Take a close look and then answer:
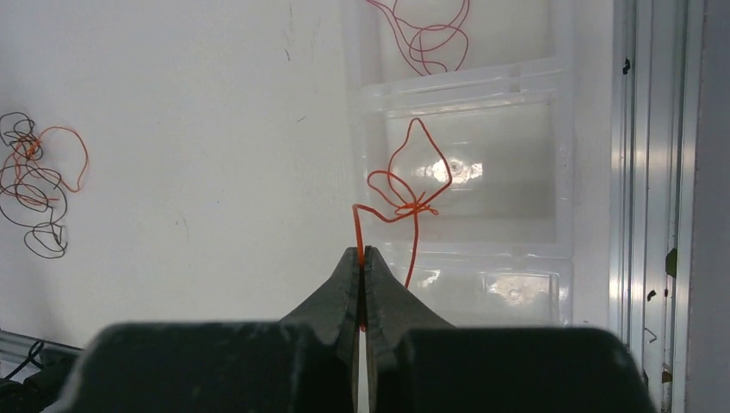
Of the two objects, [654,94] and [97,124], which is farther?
[97,124]

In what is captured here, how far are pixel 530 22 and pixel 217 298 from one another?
1.570ft

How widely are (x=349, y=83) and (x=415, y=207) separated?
14.1 cm

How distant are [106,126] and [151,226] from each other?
15.8cm

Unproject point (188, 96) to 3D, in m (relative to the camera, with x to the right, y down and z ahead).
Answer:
(-0.217, -0.137, 0.460)

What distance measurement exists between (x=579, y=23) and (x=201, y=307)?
54.0cm

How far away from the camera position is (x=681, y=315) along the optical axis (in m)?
0.303

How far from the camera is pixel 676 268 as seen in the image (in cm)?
30.0

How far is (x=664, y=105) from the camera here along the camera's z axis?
288 mm

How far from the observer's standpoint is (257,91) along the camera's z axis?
417mm

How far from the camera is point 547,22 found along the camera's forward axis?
0.295 metres

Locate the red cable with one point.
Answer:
(411,185)

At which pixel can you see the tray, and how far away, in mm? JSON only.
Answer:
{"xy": [516, 76], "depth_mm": 246}

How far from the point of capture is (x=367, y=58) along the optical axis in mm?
357

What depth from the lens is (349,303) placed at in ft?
0.292

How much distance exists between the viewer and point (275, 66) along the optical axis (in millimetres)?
402

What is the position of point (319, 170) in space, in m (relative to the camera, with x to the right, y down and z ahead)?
(-0.048, -0.040, 0.404)

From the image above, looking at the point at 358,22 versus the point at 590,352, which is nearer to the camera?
the point at 590,352

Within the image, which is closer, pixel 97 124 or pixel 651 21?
pixel 651 21
